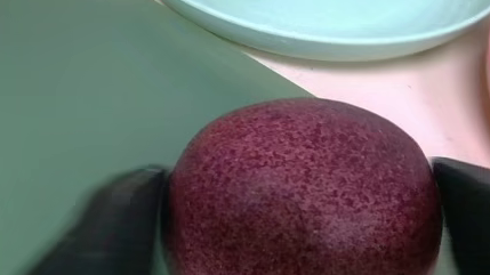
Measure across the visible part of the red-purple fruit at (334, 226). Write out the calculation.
Real size ≈ 5.5 cm
Opposite edges: (167, 226), (441, 226)
Apparent size = 441 - 167 = 274 px
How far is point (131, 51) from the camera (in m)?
0.188
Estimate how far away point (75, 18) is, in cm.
19.8
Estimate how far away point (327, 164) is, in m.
0.083
